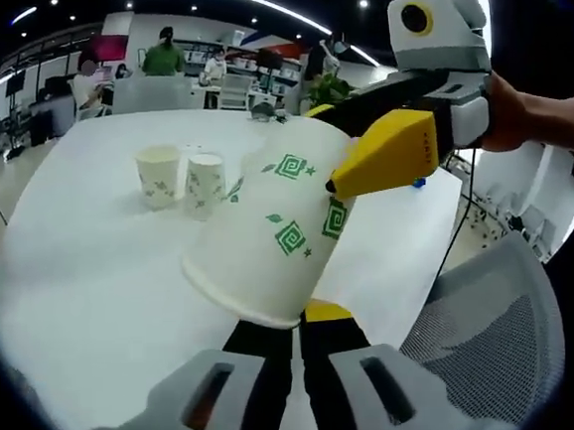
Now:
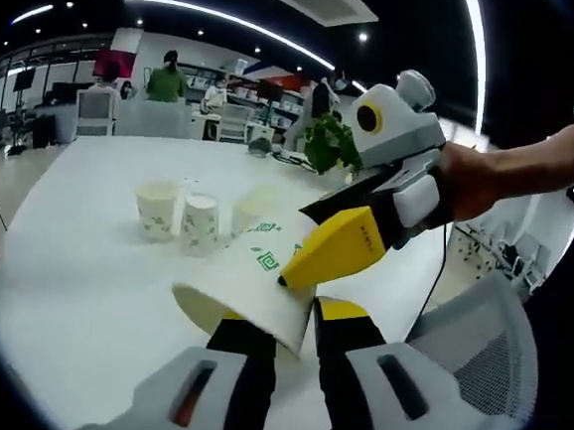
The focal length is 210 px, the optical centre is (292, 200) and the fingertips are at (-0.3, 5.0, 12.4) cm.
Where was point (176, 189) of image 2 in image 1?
[178, 152]
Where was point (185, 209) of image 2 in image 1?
[189, 168]
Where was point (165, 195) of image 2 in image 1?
[167, 156]
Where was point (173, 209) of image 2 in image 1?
[176, 173]
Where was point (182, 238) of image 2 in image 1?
[187, 201]
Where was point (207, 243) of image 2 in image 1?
[213, 203]
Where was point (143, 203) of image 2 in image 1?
[144, 167]
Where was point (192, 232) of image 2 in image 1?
[197, 193]
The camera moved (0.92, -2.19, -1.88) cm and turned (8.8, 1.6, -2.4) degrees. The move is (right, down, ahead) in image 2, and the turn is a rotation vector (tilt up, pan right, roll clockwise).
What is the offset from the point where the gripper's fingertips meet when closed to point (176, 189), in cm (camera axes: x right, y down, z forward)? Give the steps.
In image 1: (178, 152)
Lens distortion: too large to triangulate
Estimated depth ≈ 30.7 cm
Right of the camera ≈ -19.0 cm
Down from the camera ≈ -1.8 cm
Offset = (right, down, depth) - fingertips = (-19.0, -1.8, 30.7) - (-0.3, 5.0, 12.4) = (-18.7, -6.8, 18.3) cm
Between the fingers? no
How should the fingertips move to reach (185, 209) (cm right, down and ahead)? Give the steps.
In image 1: (189, 168)
Lens distortion: too large to triangulate
Estimated depth ≈ 28.2 cm
Right of the camera ≈ -15.8 cm
Down from the camera ≈ 1.3 cm
Offset = (right, down, depth) - fingertips = (-15.8, 1.3, 28.2) - (-0.3, 5.0, 12.4) = (-15.5, -3.7, 15.8) cm
Between the fingers? no
